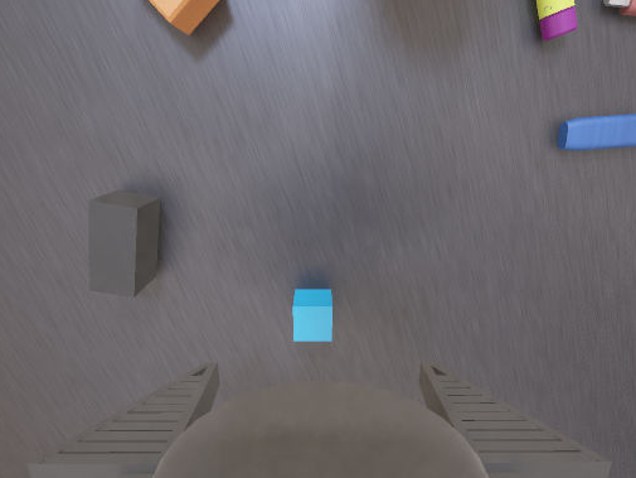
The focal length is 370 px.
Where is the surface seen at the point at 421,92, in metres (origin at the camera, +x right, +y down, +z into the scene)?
(0.050, -0.070, 0.177)

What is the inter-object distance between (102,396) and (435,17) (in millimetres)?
281

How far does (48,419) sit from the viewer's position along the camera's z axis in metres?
0.236

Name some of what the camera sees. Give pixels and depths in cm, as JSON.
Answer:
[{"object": "USB stick", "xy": [601, 133], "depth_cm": 17.5}, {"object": "cube", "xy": [312, 314], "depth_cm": 19.0}]

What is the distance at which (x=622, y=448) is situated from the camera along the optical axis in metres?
0.244

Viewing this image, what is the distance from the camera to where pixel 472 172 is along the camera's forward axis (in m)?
0.188

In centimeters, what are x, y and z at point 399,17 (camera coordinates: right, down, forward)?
(3.7, -10.0, 16.7)

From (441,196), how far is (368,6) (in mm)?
96

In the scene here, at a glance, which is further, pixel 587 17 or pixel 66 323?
pixel 66 323

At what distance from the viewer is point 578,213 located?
0.195m

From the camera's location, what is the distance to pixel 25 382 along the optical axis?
227mm

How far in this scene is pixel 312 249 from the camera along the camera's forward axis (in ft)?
0.659

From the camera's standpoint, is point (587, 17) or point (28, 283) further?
point (28, 283)

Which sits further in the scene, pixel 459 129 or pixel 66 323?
pixel 66 323

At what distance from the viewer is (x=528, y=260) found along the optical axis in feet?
0.666

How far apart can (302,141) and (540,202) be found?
0.128 meters

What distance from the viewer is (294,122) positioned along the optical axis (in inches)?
7.12

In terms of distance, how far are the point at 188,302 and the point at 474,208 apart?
166mm
